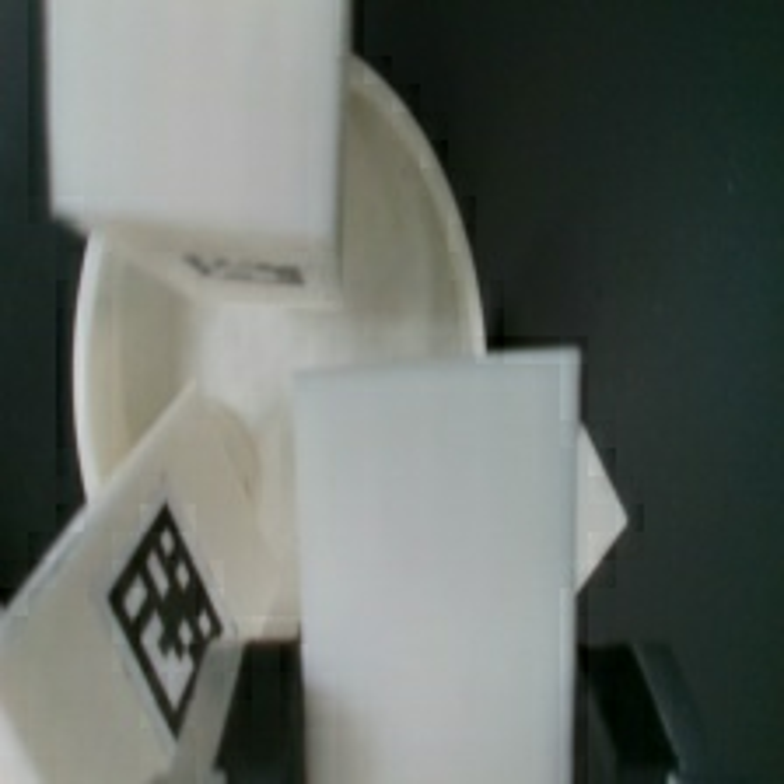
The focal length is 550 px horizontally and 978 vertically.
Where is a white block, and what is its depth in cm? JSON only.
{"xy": [201, 138], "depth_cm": 7.0}
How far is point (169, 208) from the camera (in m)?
0.071
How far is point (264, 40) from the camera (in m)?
0.069
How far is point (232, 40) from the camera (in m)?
0.069
